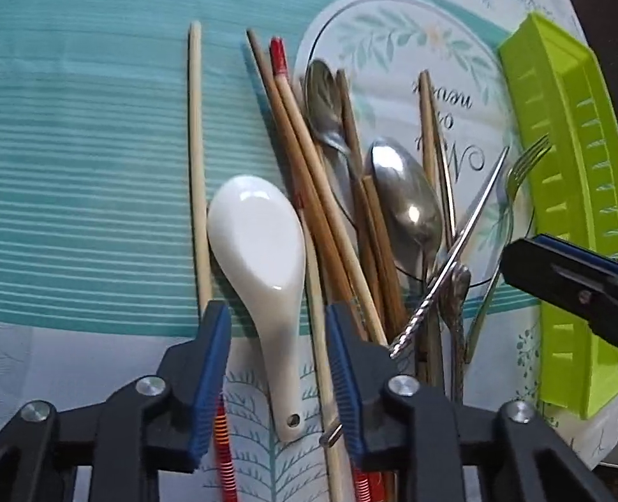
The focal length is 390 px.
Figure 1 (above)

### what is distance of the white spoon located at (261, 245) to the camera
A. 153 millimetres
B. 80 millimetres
A.

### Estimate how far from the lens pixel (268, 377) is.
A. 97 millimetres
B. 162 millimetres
B.

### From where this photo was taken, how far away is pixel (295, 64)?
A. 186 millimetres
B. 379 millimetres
A.

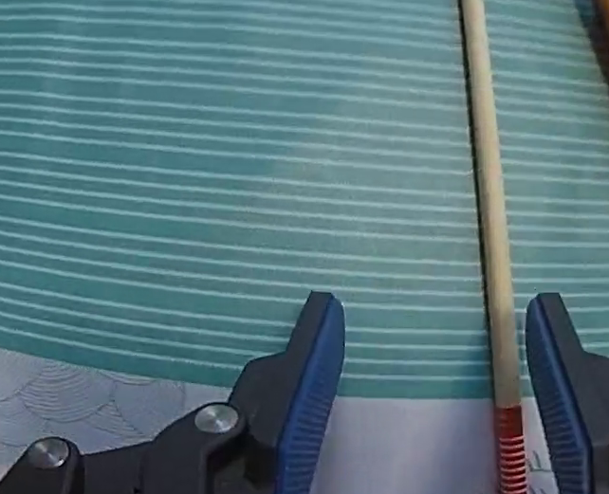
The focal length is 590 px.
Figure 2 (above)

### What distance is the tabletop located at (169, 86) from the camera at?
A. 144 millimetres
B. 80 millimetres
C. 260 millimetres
A.

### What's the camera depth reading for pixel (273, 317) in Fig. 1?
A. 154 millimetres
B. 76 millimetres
A.

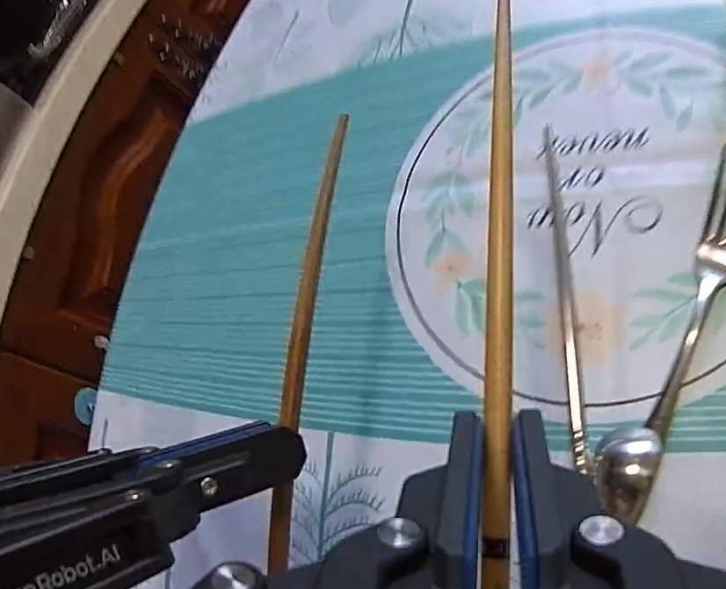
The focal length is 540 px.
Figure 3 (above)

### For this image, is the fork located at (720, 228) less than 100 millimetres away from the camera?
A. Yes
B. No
B.

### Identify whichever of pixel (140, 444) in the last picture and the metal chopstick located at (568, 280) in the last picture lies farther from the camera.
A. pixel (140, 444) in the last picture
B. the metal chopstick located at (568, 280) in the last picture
A.

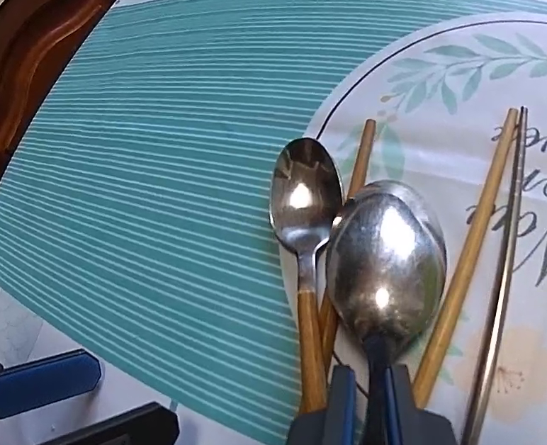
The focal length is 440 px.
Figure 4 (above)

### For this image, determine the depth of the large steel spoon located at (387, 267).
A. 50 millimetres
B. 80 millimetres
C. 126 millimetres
C.

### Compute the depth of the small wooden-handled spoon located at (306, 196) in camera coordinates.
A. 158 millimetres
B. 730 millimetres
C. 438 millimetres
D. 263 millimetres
A.

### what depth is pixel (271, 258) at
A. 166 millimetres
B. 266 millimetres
A.

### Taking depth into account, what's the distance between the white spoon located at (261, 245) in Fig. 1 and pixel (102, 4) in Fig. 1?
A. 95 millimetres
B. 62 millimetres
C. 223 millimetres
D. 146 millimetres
D.

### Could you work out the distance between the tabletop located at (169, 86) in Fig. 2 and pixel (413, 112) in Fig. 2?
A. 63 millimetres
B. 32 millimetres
A.

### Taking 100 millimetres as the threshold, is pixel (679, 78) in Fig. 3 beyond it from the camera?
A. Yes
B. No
A.

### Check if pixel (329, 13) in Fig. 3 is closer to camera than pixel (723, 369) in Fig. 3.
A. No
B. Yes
A.

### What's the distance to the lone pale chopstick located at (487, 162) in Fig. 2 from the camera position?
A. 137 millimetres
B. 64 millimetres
A.

